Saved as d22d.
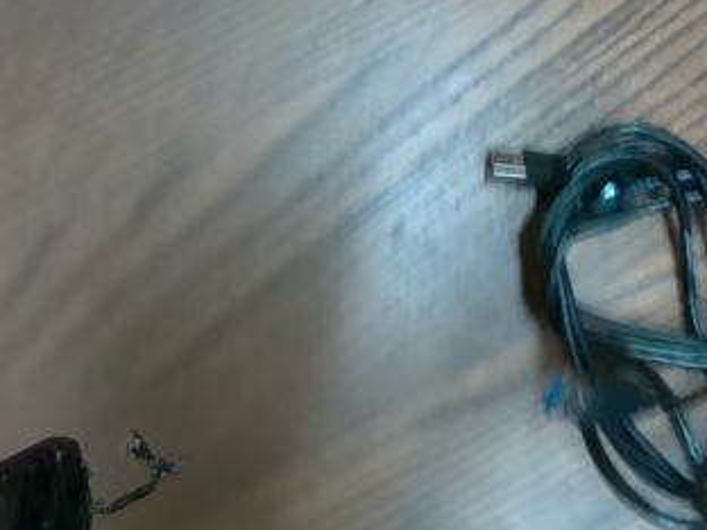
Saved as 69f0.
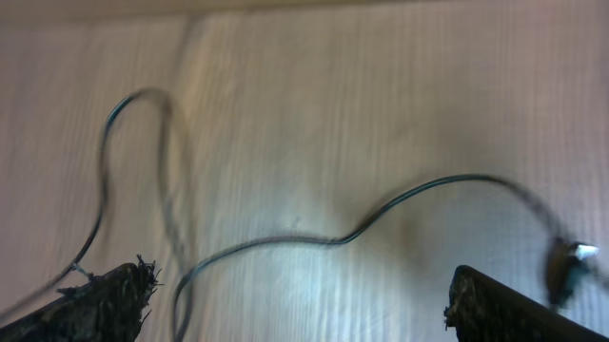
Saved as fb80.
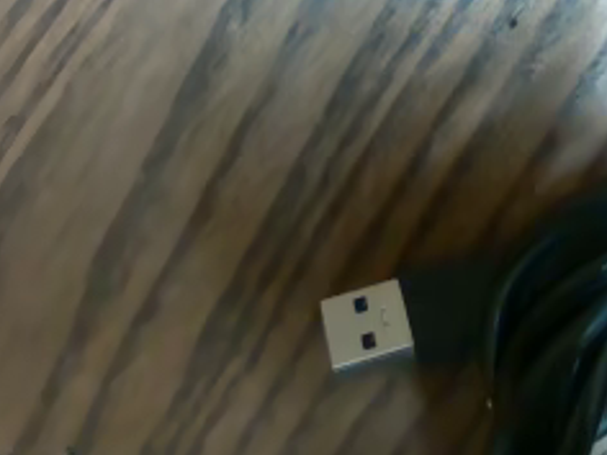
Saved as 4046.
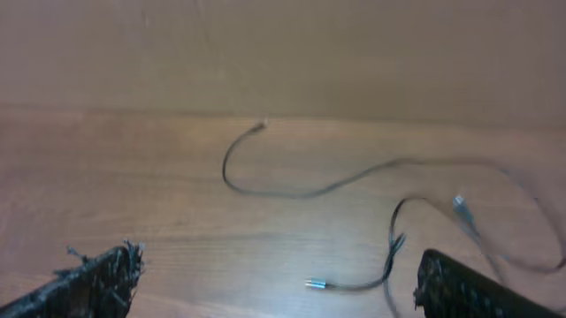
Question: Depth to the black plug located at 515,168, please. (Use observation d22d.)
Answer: Approximately 27.5 cm.

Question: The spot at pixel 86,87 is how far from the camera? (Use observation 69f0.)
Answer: Approximately 33.8 cm.

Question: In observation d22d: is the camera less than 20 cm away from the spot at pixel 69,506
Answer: Yes.

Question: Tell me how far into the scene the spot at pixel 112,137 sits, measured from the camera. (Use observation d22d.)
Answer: Approximately 27.6 cm.

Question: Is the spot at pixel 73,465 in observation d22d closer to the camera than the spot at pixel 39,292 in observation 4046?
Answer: No.

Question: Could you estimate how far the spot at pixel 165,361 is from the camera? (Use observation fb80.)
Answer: Approximately 14.2 cm.

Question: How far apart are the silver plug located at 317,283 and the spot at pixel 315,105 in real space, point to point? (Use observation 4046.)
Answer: Approximately 33.0 cm.

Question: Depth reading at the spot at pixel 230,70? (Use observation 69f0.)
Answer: Approximately 30.4 cm.

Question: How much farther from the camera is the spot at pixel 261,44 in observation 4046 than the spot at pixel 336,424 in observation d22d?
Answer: 20.2 cm.

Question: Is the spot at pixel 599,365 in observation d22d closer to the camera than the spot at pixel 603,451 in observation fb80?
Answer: No.

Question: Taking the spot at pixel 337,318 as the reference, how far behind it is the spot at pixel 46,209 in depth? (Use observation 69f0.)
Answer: Approximately 7.4 cm.

